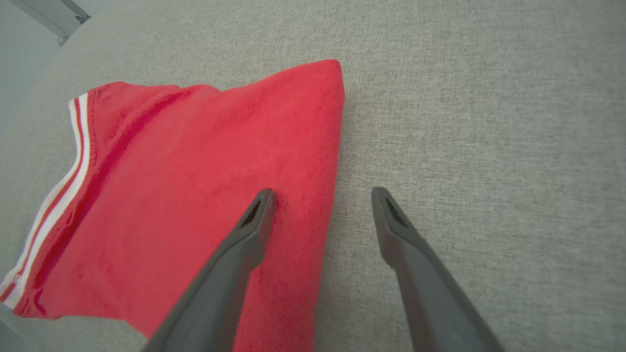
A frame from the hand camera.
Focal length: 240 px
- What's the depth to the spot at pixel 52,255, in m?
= 0.158
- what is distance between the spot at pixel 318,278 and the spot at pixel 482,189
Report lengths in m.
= 0.086
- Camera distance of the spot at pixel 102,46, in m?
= 0.306
